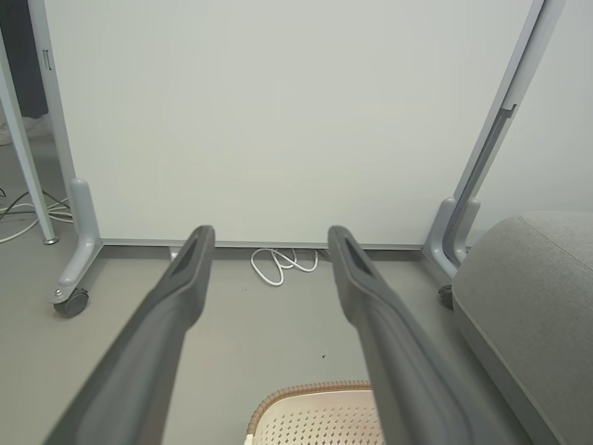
Could you estimate how far the spot at (443, 45) is from the camera?
(1) 40.3 cm
(2) 62.6 cm
(3) 97.2 cm
2
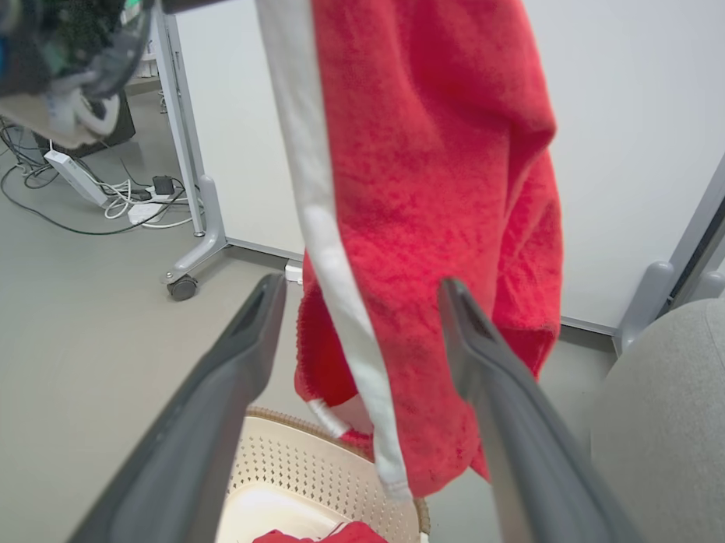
Could you estimate how far the spot at (47, 49) is from the camera?
(1) 11.9 cm
(2) 24.0 cm
(3) 2.9 cm
(4) 5.9 cm
1
